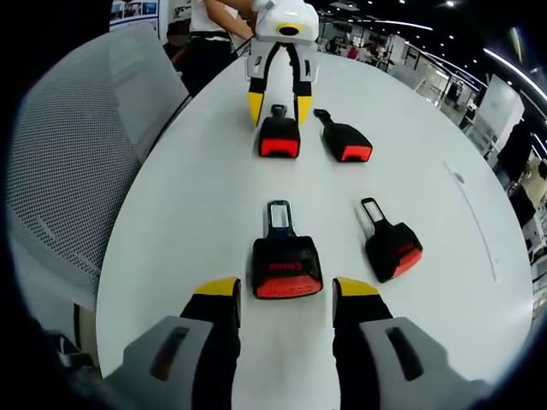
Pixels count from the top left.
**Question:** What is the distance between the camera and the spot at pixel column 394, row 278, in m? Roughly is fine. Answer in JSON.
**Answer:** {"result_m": 0.14}

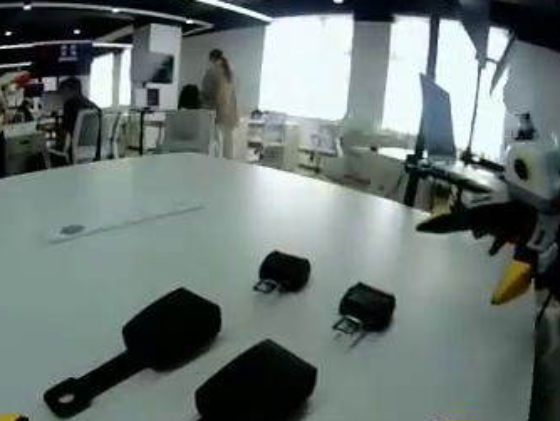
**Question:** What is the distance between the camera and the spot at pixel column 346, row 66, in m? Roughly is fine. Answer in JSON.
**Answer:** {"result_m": 4.41}

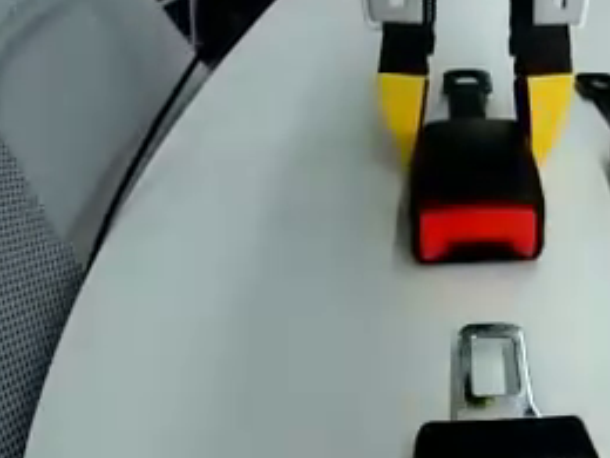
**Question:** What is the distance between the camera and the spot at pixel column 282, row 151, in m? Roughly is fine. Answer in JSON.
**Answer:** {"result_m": 0.28}

